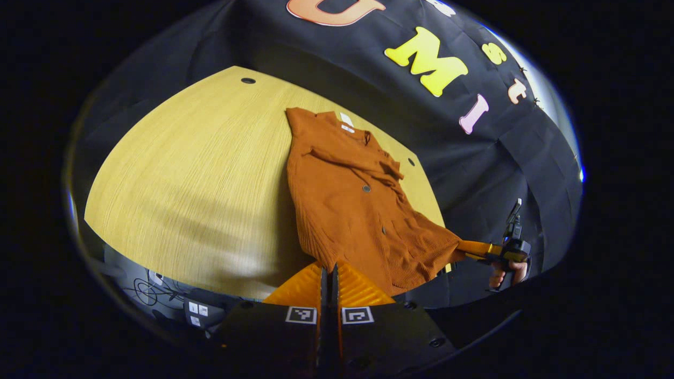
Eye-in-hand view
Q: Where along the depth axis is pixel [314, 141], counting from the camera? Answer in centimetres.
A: 39.0cm
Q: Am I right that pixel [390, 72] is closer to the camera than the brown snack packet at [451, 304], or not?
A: no brown snack packet in this image
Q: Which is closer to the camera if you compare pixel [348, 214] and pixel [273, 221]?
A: pixel [273, 221]
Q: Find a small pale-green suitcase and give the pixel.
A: can't see any small pale-green suitcase
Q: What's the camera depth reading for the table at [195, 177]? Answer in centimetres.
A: 19.6cm
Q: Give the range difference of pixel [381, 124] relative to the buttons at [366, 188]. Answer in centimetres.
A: 33.7cm
